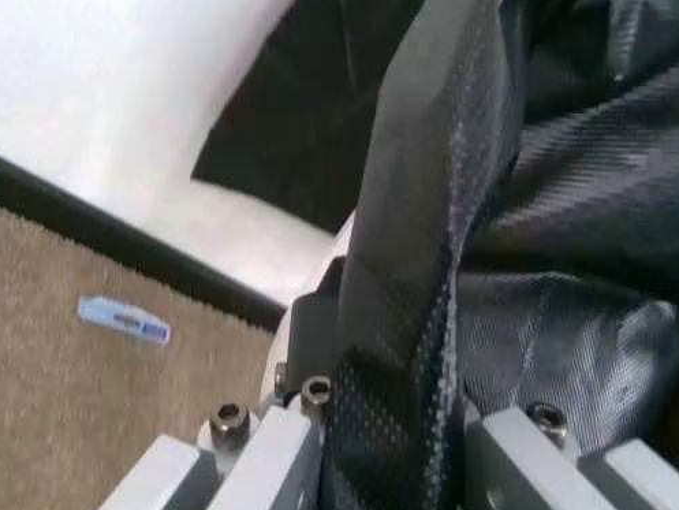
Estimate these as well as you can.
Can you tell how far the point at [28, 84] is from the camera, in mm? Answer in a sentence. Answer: The depth of the point at [28, 84] is 362 mm.
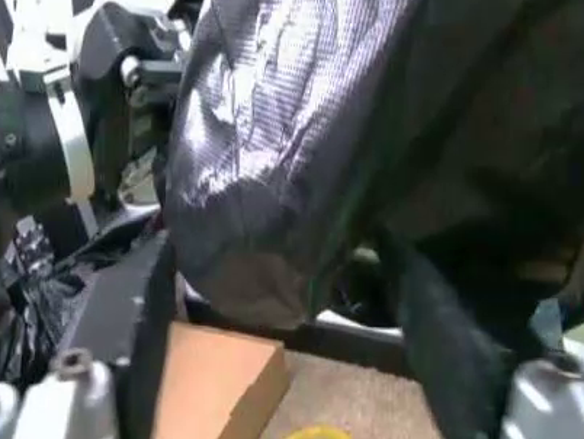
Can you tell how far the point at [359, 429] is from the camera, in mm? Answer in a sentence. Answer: The depth of the point at [359, 429] is 618 mm.
